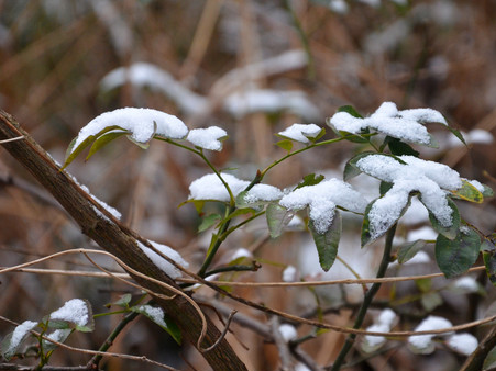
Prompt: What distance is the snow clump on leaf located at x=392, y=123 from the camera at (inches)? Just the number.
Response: 19.8

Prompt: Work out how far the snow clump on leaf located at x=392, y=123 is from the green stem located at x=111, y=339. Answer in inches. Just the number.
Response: 9.2

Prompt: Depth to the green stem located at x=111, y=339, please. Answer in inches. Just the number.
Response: 21.0

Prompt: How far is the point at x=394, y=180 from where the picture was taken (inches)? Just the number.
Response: 18.7

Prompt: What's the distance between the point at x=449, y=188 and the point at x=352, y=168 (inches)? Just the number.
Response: 2.5

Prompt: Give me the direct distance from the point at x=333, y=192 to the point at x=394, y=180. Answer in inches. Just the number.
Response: 1.5

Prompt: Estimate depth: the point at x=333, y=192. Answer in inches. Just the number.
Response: 19.1

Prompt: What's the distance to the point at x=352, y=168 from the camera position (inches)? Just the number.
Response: 19.7

